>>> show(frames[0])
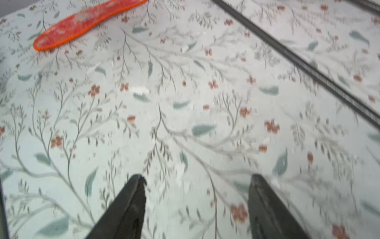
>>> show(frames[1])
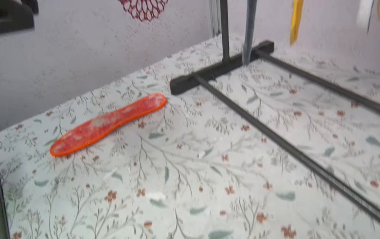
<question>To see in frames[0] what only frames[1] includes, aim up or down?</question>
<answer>Up.</answer>
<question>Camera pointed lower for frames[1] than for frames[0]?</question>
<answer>No.</answer>
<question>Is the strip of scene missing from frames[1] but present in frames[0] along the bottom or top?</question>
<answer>Bottom.</answer>
